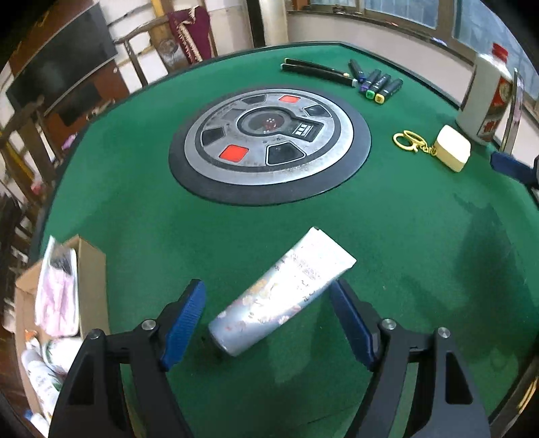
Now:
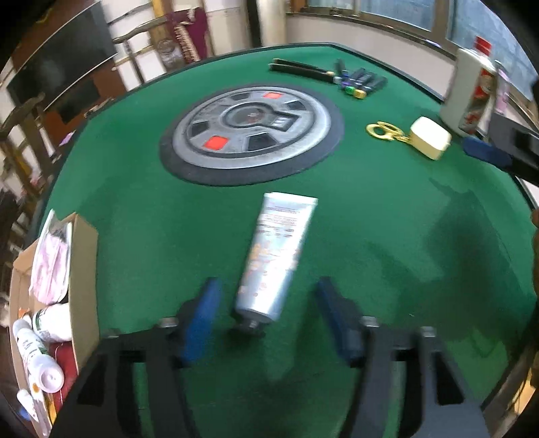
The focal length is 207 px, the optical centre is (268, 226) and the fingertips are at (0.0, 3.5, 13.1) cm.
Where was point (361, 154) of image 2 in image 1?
[389, 167]
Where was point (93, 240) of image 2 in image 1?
[100, 265]
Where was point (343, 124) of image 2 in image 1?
[369, 132]
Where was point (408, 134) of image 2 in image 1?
[433, 145]
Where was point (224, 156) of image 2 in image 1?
[245, 170]
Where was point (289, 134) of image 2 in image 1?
[314, 144]
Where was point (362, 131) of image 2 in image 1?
[388, 141]
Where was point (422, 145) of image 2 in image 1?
[446, 156]
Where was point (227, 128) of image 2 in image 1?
[245, 136]
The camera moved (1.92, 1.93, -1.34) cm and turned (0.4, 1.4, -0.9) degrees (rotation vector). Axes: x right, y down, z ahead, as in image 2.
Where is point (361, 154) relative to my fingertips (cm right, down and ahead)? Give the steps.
Same point in image 1: (389, 167)
Lens distortion: too large to triangulate
Estimated depth ≈ 18.2 cm
Right of the camera ≈ 9.2 cm
Down from the camera ≈ -7.1 cm
Offset = (right, down, depth) − fingertips = (9.2, -7.1, 18.2) − (0.0, 3.5, 13.1) = (9.2, -10.6, 5.1) cm
Between the fingers? no
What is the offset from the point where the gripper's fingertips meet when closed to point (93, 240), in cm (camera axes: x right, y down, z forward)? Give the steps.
Same point in image 1: (100, 265)
Lens distortion: too large to triangulate
Estimated depth ≈ 14.9 cm
Right of the camera ≈ -17.3 cm
Down from the camera ≈ 1.3 cm
Offset = (right, down, depth) − fingertips = (-17.3, 1.3, 14.9) − (0.0, 3.5, 13.1) = (-17.3, -2.2, 1.8) cm
Between the fingers? no
